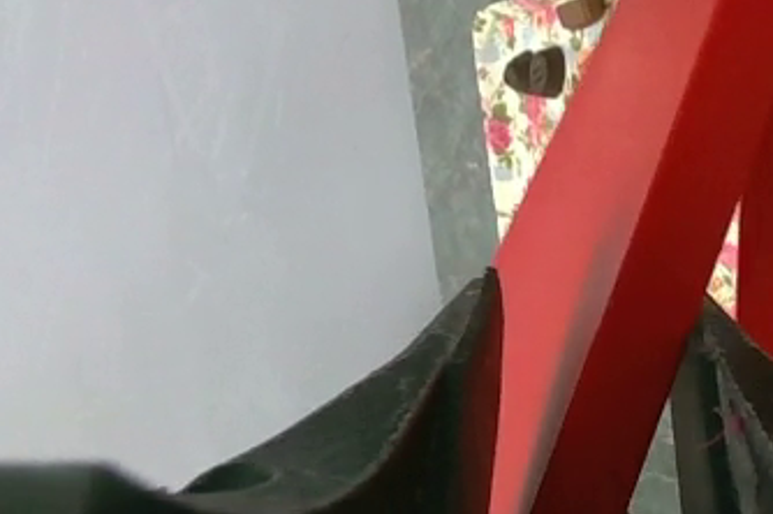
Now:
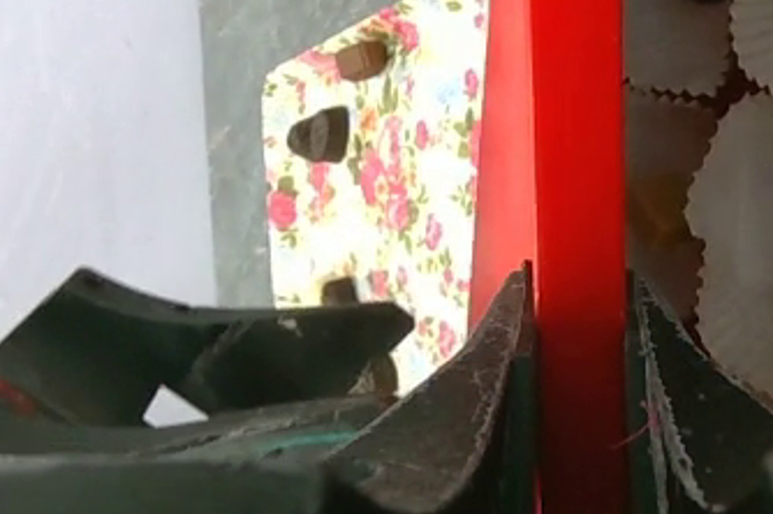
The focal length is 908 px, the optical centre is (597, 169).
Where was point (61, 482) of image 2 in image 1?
on the gripper
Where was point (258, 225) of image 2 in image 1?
[467, 143]
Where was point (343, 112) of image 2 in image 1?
[559, 52]
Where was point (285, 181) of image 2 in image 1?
[499, 108]
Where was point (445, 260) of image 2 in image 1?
hidden
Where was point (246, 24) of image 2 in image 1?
out of view
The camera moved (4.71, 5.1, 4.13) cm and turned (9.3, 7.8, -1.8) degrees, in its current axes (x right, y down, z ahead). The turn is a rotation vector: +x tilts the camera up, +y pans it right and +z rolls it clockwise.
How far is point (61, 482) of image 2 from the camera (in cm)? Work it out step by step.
Same point in image 1: it moves with the camera, so can't triangulate
Depth by eye ≈ 3.4 cm
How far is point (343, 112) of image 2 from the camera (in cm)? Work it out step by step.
Same point in image 1: (559, 52)
Lens distortion: small
Without the rotation = (559, 52) rotated by (-9.3, -7.8, 1.8) degrees = (436, 197)
Parallax in x = 436 − 343 = 93 px
Pixels from centre = 436 − 597 = -161 px
Depth = (focal length × move right − pixels from centre × move ahead) / parallax = (908 × 4.71 − (-161) × 4.13) / 93 = (4276.68 − (-664.93)) / 93 = 4941.61 / 93 = 53.1 cm
